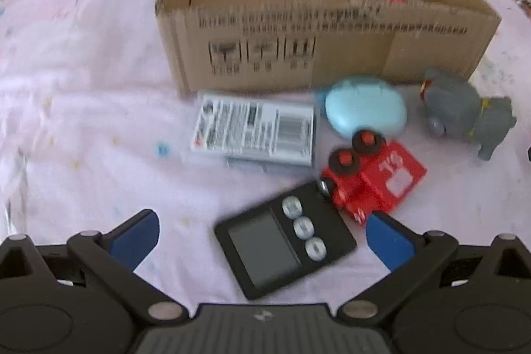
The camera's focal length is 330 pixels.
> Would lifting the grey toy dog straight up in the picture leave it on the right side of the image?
yes
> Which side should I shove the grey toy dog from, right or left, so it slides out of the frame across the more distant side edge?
right
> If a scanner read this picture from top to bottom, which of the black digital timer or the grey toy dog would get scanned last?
the black digital timer
